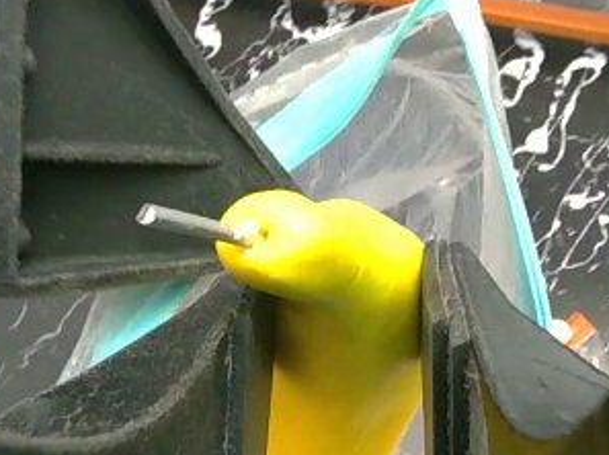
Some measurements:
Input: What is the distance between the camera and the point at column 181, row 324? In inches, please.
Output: Maybe 4.1 inches.
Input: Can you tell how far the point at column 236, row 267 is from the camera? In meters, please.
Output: Close to 0.105 meters.
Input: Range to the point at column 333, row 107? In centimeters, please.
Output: 17.8 centimeters, roughly.
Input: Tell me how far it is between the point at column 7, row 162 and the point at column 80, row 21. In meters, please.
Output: I'd say 0.033 meters.
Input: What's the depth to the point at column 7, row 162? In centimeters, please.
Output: It's 13.1 centimeters away.
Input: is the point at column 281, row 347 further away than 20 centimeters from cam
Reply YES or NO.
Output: NO
